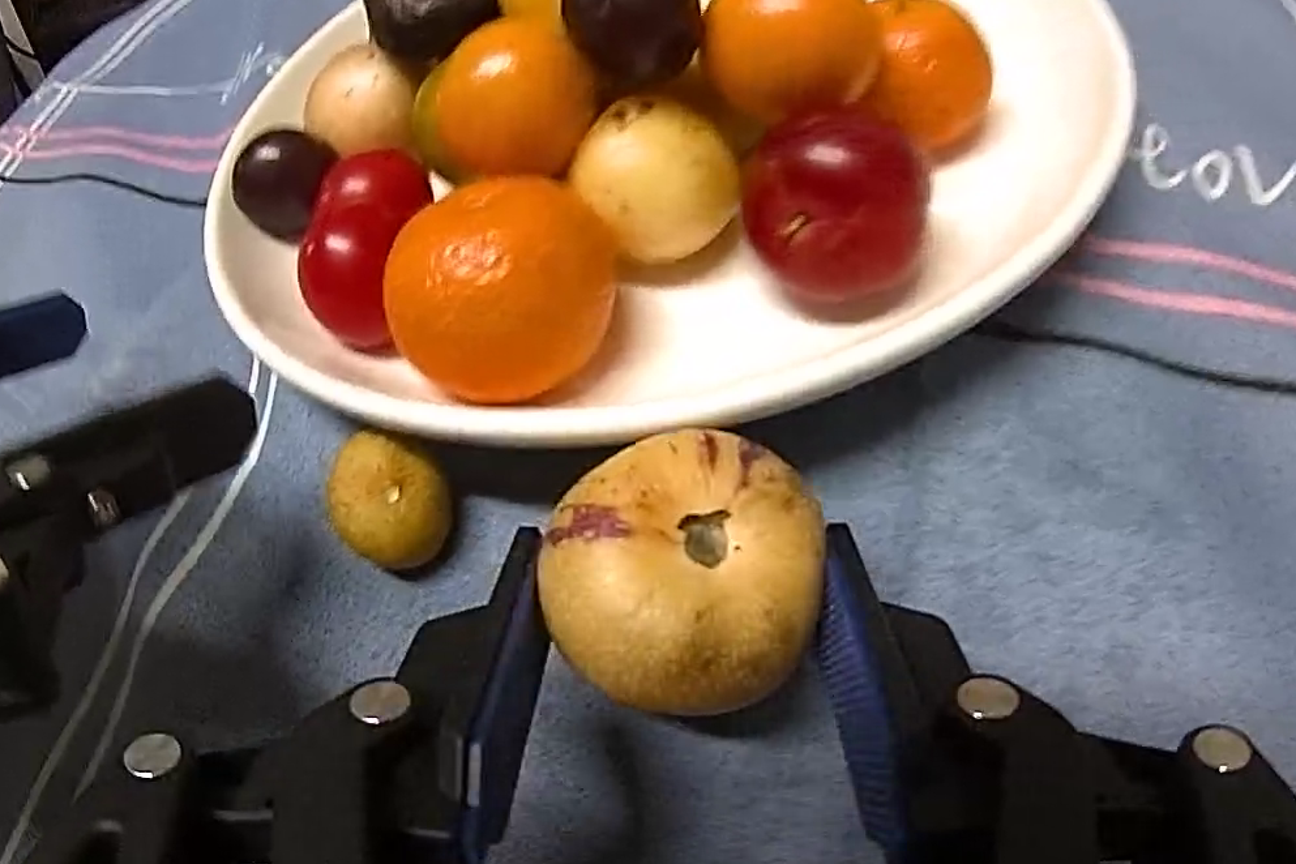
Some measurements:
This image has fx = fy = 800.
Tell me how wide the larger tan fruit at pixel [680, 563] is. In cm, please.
3.8 cm
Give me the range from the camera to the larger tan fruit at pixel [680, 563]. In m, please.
0.099 m
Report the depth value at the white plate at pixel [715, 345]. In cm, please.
16.7 cm
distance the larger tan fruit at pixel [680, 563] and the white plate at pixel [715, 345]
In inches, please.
2.9 in
